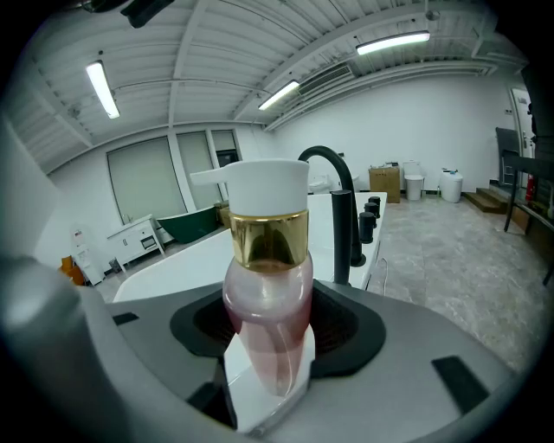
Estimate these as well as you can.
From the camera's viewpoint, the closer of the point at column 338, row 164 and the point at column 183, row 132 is the point at column 338, row 164.
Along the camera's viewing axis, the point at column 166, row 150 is 235 centimeters out.
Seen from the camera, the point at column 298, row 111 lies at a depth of 284 centimeters.
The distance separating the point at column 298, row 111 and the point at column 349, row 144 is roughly 158 centimeters.
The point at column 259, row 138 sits 380 centimeters from the camera.
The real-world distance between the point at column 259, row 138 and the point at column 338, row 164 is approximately 443 centimeters.
